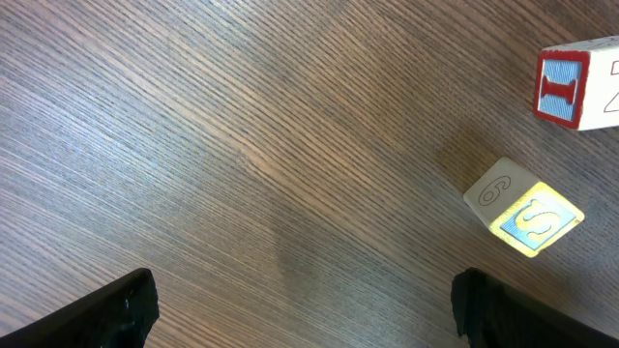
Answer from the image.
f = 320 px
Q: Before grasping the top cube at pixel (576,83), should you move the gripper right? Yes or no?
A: yes
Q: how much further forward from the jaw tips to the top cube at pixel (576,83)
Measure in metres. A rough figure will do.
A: 0.05m
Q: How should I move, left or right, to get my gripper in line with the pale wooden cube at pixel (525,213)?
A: right
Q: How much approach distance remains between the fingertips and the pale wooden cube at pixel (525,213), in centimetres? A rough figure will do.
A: 4cm
